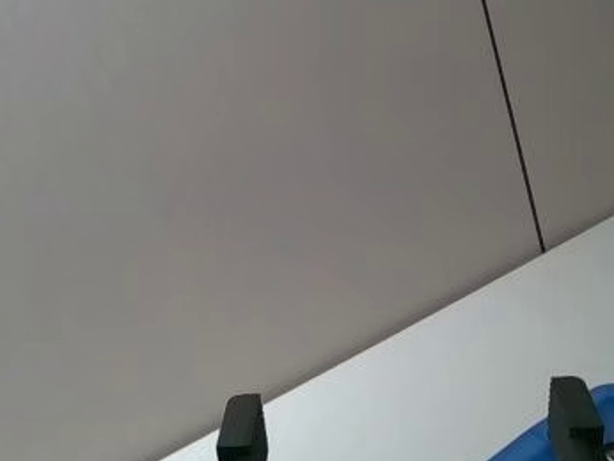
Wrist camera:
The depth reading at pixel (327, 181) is 53.9 cm.
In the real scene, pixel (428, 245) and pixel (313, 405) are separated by 16.0 cm, point to point.
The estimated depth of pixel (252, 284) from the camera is 53.2 cm.
